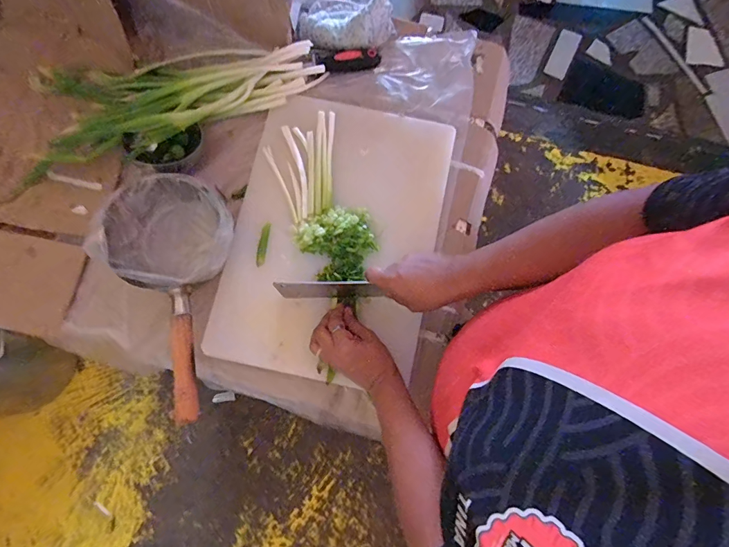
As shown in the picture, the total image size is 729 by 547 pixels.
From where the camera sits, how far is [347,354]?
528mm

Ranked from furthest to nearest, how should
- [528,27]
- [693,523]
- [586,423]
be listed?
[528,27], [586,423], [693,523]

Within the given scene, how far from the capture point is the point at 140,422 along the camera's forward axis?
51.97 inches

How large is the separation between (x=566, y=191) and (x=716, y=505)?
1526mm

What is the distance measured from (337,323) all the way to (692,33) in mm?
2041

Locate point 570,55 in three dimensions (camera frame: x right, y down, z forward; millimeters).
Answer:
(859, -913, 1677)

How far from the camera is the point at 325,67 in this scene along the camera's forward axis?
67.0 centimetres

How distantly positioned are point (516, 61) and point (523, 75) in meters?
0.10

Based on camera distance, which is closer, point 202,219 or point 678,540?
point 678,540

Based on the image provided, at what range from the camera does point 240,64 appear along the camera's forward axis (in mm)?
655

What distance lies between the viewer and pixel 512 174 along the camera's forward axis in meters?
1.49

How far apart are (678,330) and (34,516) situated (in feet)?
5.71

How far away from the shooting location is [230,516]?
1.26m

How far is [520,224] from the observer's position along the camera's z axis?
4.889 ft

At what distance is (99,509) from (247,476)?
1.569 feet

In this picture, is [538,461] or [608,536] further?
[538,461]

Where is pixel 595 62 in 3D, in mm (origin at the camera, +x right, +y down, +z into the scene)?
(964, -880, 1675)

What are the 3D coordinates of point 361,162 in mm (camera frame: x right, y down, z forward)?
(-6, -177, 640)

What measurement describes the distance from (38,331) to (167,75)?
44.2 cm

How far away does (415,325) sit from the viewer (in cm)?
62.0

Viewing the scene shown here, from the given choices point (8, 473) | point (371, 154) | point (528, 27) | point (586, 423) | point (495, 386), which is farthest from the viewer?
point (528, 27)

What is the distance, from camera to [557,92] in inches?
62.32

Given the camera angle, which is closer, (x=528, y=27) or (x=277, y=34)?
(x=277, y=34)
